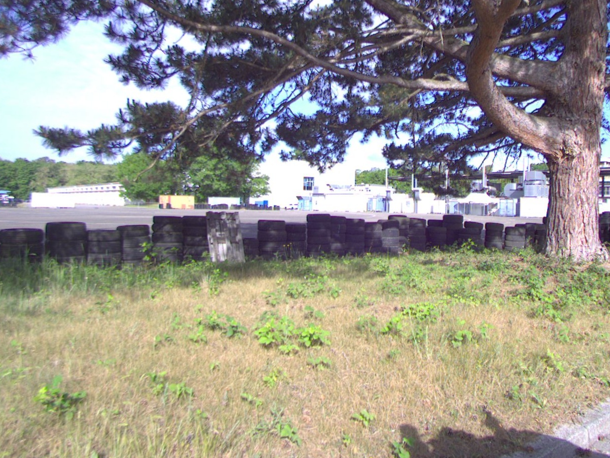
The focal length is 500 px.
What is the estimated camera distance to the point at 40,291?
22.2 ft

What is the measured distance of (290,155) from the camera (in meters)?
13.8

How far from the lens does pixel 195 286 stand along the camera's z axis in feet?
23.4

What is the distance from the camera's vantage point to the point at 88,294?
22.3 feet

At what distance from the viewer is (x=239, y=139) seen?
9.72 metres

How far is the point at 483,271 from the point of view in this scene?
8680 millimetres

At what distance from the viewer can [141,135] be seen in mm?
9123

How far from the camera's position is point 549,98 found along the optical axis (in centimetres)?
931

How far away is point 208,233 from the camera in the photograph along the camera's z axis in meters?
10.7

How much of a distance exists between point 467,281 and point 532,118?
3354mm

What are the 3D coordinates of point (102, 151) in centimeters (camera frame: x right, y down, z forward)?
(-314, -117, 809)

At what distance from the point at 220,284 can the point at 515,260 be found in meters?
5.98

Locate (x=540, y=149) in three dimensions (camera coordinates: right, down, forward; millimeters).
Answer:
(4475, -1440, 9062)

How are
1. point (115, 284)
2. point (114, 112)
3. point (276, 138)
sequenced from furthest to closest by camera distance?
1. point (276, 138)
2. point (114, 112)
3. point (115, 284)

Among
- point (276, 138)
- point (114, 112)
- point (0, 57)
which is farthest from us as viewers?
point (276, 138)

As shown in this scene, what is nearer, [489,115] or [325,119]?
[489,115]

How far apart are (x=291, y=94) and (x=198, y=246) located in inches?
143

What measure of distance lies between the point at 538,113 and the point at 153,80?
24.1 ft

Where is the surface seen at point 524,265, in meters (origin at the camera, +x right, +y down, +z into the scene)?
(4.09, 0.66, 9.01)

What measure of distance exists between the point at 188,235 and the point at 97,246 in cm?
193

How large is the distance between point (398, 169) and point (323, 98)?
4.30 metres
